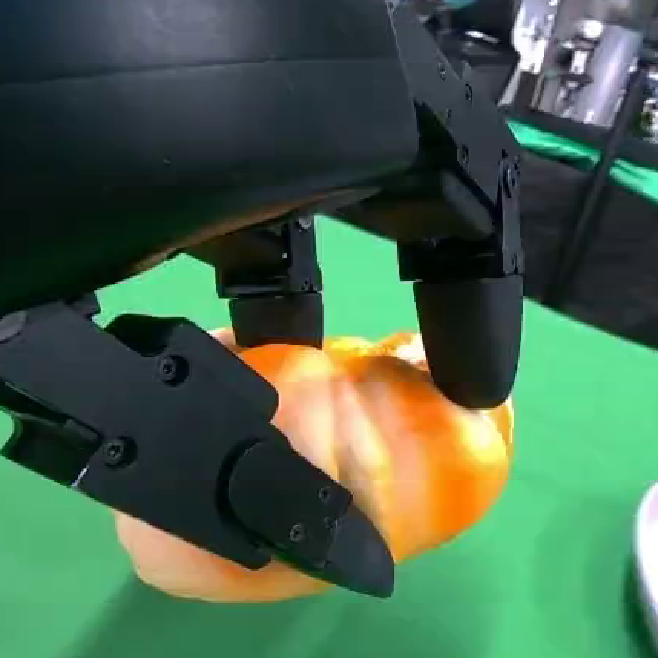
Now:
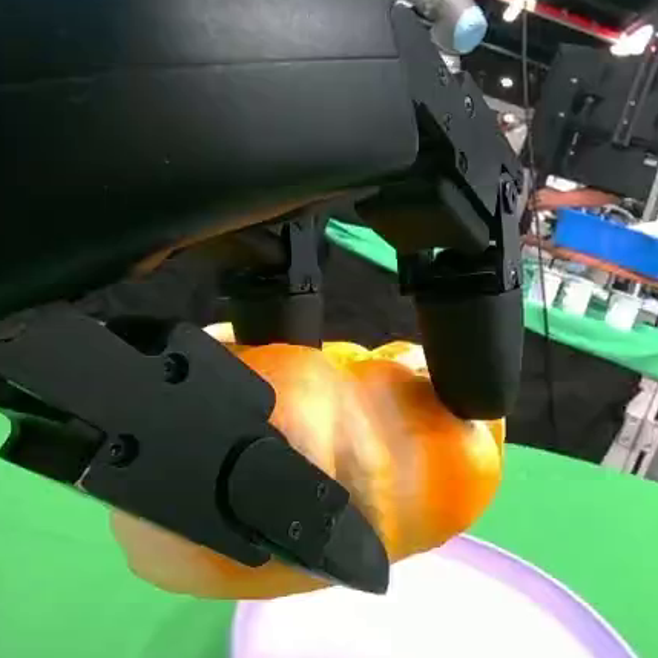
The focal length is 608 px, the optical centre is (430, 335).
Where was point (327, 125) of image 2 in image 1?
moved
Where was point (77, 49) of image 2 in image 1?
on the gripper
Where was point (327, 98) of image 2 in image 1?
moved
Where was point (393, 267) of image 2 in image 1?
out of view
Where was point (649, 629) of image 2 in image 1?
out of view
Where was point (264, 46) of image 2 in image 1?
moved
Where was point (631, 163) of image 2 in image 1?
out of view
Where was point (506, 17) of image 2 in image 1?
out of view
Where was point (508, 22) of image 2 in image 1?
out of view
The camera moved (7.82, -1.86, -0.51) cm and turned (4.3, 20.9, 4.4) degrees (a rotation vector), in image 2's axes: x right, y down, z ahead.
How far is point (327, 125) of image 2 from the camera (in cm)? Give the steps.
Match in image 1: it moved, so can't triangulate
Depth: about 7.7 cm
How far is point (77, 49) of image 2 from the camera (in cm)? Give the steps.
Match in image 1: it moves with the camera, so can't triangulate
Depth: about 5.7 cm
